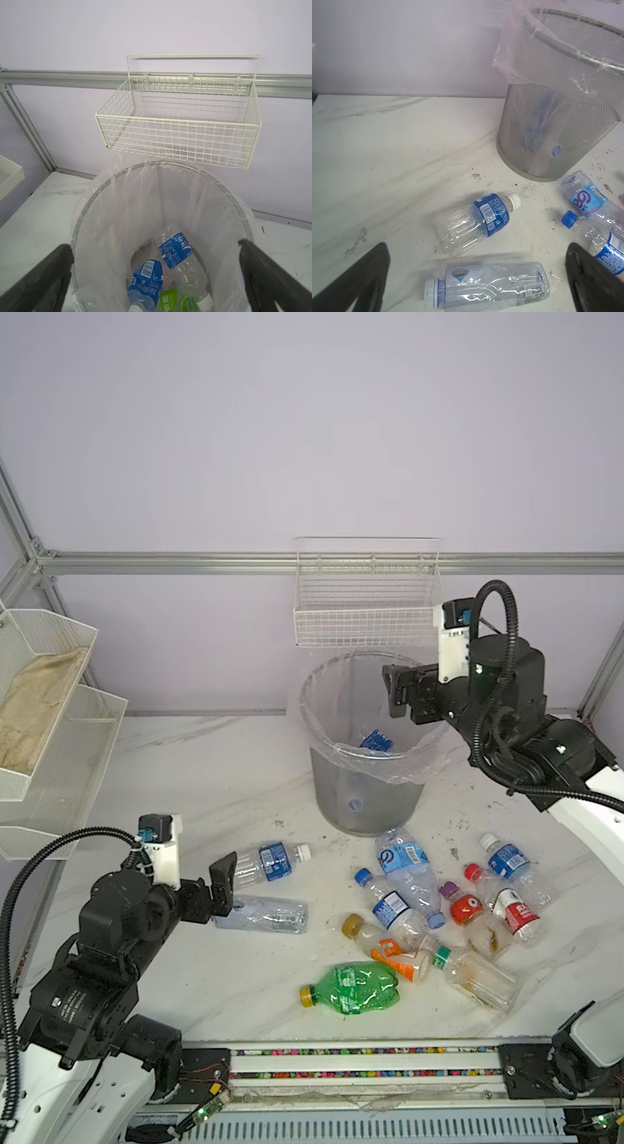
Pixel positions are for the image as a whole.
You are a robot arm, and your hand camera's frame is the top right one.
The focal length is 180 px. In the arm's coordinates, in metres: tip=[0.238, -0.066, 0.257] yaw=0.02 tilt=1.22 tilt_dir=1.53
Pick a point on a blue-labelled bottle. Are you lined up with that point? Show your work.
Blue-labelled bottle: at (477, 219)
Where the gripper would land if lowered vertically: (455, 301)
Offset right in the picture ≈ 0.031 m
Offset up in the picture ≈ 0.107 m
Picture right, in the arm's axes = (cos(yaw), sin(yaw)) = (cos(0.02), sin(0.02)) = (1.000, 0.020)
Picture up, in the arm's axes = (-sin(yaw), cos(yaw)) = (-0.020, 1.000)
Move = offset right × picture right + offset up × picture up = 0.031 × (1.000, 0.020) + 0.107 × (-0.020, 1.000) = (0.029, 0.108) m
New position = tip + move = (0.238, -0.066) + (0.029, 0.108) = (0.267, 0.042) m
Distance to move = √(0.029² + 0.108²) = 0.112 m
Lined up (within 0.02 m)? 0.112 ≥ 0.02, so no
